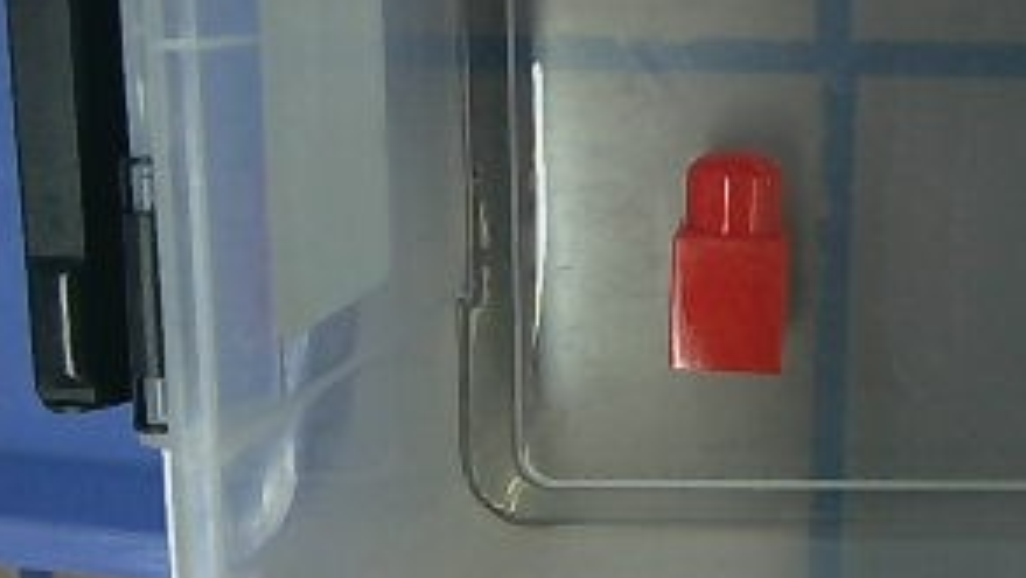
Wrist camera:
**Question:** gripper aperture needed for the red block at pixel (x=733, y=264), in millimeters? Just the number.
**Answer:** 31

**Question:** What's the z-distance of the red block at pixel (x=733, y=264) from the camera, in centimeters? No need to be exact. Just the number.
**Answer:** 43

